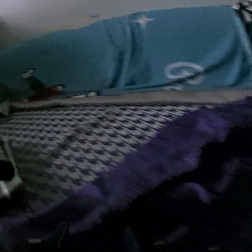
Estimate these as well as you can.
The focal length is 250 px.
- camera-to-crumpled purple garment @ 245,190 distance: 21.5 cm.
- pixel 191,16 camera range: 43.1 cm.
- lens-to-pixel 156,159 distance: 28.7 cm.
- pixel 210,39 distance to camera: 42.3 cm.
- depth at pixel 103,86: 54.4 cm.
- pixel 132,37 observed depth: 48.6 cm.
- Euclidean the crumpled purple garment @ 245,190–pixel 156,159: 10.9 cm.
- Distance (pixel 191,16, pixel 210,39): 5.5 cm.
